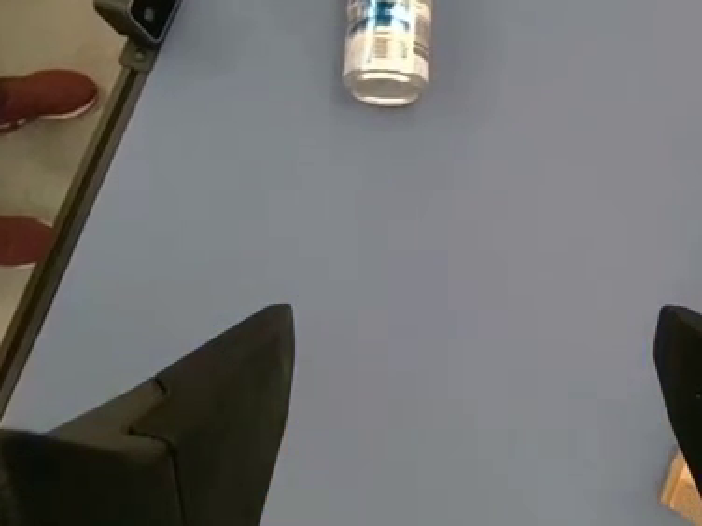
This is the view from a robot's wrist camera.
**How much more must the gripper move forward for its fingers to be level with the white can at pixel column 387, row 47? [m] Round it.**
Looks like 0.30 meters.

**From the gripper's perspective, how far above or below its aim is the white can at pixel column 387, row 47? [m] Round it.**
Moving 0.03 meters up aligns it.

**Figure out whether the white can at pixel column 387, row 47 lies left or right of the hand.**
Going by the photo, left.

